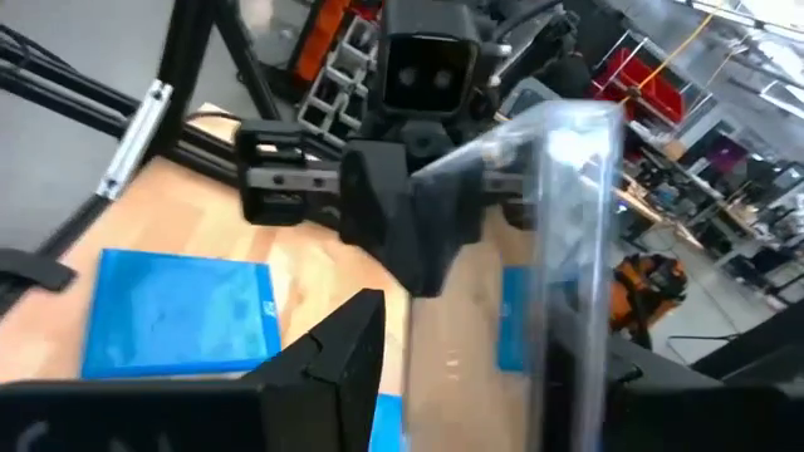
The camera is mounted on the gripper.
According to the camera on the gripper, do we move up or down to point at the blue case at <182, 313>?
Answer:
down
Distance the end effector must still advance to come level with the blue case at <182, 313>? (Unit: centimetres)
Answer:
around 25.2 cm
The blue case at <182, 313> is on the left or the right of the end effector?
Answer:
left
